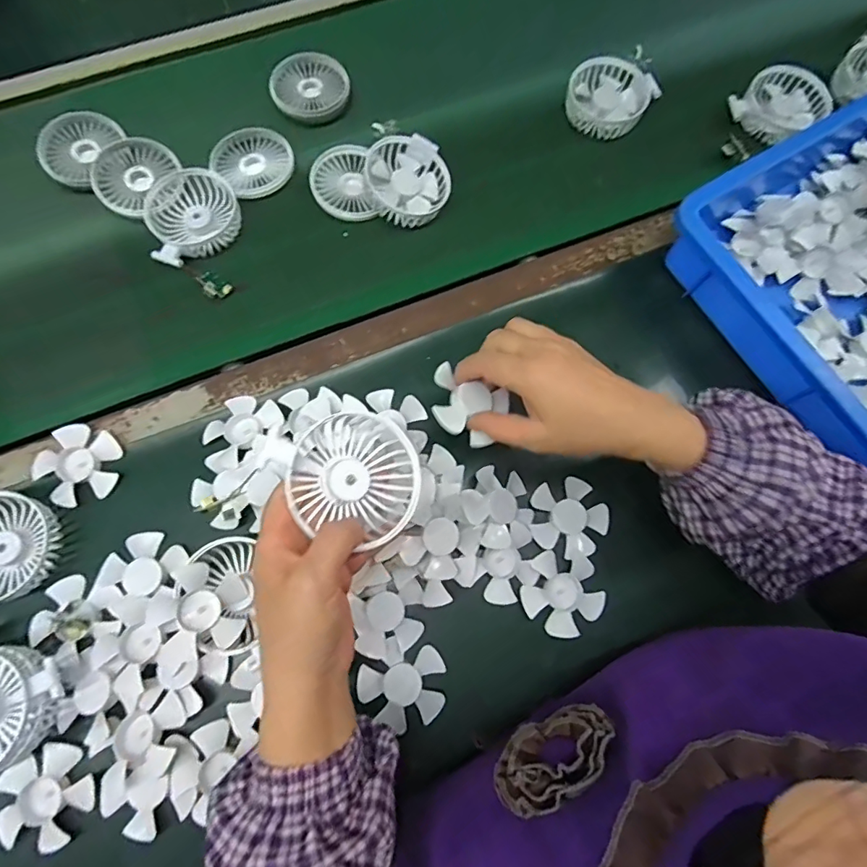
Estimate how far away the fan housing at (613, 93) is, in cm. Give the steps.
Endpoints: (565, 95), (661, 95)
True size ≈ 10.9 cm
Size in the image = 661 − 565 = 96 px
Focal length ≈ 490 px
Depth = focal length × true size / size in the image = 490 × 10.9 / 96 = 55.6 cm
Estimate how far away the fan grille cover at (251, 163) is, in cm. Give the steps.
Endpoints: (208, 163), (294, 163)
True size ≈ 9.5 cm
Size in the image = 294 − 208 = 86 px
Depth = focal length × true size / size in the image = 490 × 9.5 / 86 = 54.1 cm
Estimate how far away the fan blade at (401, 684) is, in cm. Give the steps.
Endpoints: (356, 694), (444, 695)
True size ≈ 7.1 cm
Size in the image = √((444 − 356)² + (695 − 694)²) = 88 px
Depth = focal length × true size / size in the image = 490 × 7.1 / 88 = 39.5 cm
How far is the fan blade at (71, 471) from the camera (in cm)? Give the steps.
Endpoints: (30, 475), (119, 475)
True size ≈ 7.9 cm
Size in the image = 119 − 30 = 89 px
Depth = focal length × true size / size in the image = 490 × 7.9 / 89 = 43.5 cm
